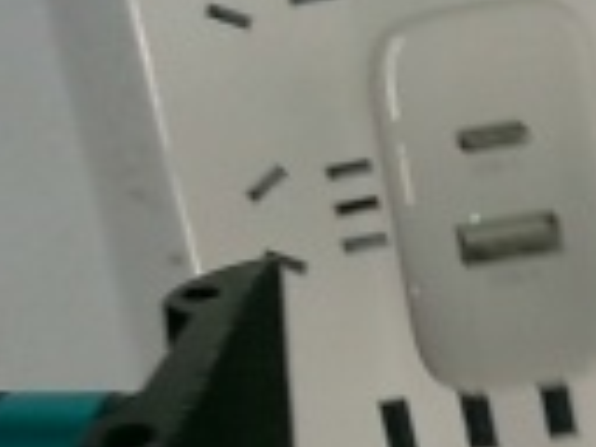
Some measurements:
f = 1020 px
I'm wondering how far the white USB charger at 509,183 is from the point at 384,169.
2.1 cm
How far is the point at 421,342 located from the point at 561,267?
2.7 cm
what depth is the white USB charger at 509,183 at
16.8 cm
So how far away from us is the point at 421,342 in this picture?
17.3 cm
